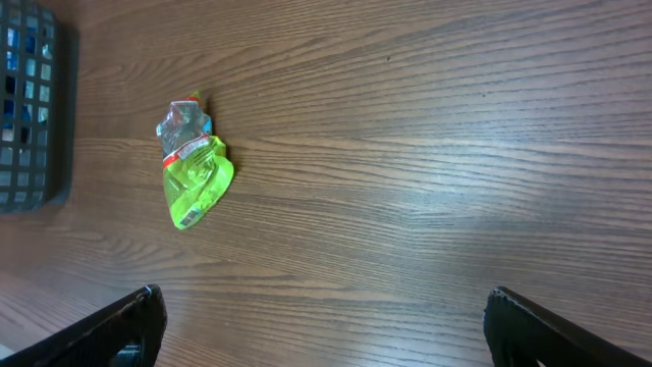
the green packet lateral offset (cm; count right as positive) = -15.7
distance camera to the green packet (cm) = 40.9
